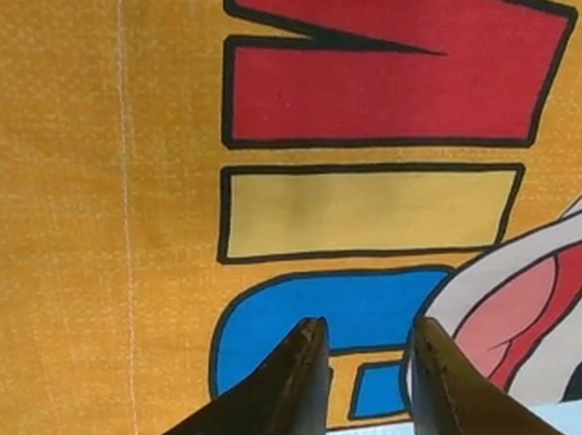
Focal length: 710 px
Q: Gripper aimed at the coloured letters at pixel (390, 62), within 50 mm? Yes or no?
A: yes
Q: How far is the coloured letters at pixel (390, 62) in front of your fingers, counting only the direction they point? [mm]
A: 42 mm
